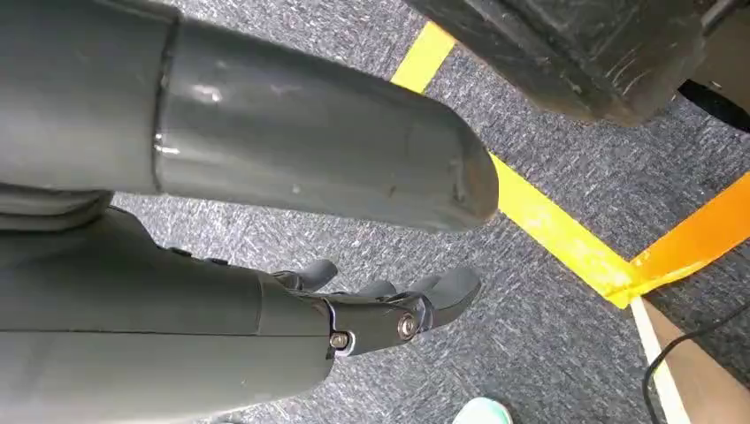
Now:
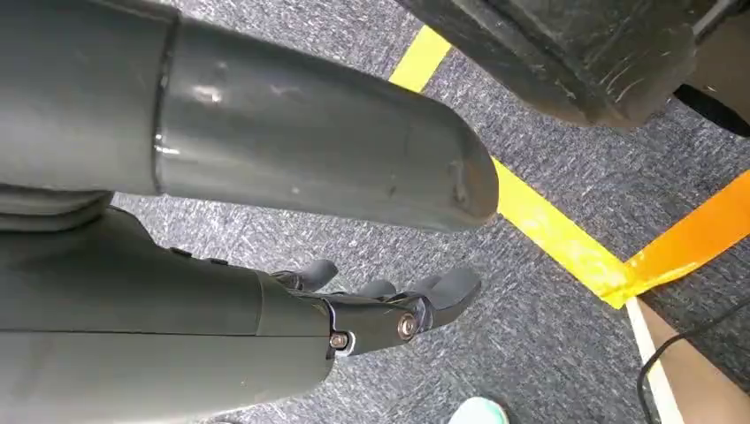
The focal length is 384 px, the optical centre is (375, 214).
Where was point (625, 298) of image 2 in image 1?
[630, 297]
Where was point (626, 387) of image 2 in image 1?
[631, 387]
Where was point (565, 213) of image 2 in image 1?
[569, 212]
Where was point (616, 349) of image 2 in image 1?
[620, 349]
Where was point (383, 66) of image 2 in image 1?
[385, 66]
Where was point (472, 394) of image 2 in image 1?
[476, 394]
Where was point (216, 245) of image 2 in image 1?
[219, 245]
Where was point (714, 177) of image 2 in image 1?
[719, 176]
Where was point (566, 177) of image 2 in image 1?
[569, 176]
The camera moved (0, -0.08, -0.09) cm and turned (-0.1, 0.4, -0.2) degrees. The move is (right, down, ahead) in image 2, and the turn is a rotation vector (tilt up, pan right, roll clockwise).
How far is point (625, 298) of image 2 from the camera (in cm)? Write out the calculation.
Same point in image 1: (630, 297)
Lens distortion: small
With the camera's turn undone = (630, 297) rotated by (0.1, -0.4, 0.2) degrees = (626, 297)
Shift in x = 626 - 625 = 1 px, too small to triangulate
Depth by eye ≈ 57.1 cm
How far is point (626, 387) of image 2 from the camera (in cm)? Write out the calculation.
Same point in image 1: (631, 387)
Lens distortion: small
With the camera's turn undone = (631, 387) rotated by (0.1, -0.4, 0.2) degrees = (626, 386)
Shift in y = 386 - 387 = -1 px, too small to triangulate
Depth by eye ≈ 60.0 cm
